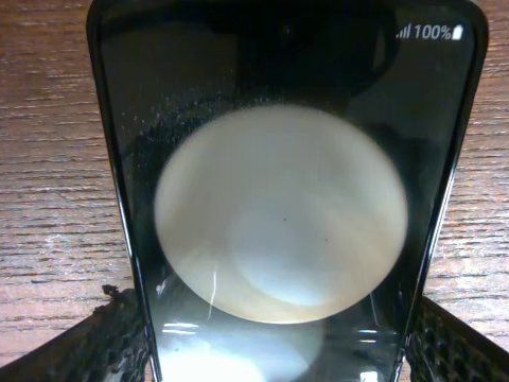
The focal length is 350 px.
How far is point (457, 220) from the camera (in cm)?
8.5
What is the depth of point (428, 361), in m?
0.083
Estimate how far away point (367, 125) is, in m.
0.068
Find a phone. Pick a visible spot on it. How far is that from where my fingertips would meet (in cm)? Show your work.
Where the fingertips would meet: at (280, 313), depth ~ 9.5 cm
Phone: at (215, 69), depth ~ 6.4 cm
Ahead = object depth - fingertip depth = 6.4 - 9.5 = -3.1 cm
Right of the fingertips ~ -1.2 cm
Down from the fingertips ~ -5.6 cm
Straight-line distance = sqrt(ahead**2 + right**2 + down**2) = sqrt((-3.1)**2 + (-1.2)**2 + (-5.6)**2) = 6.5 cm
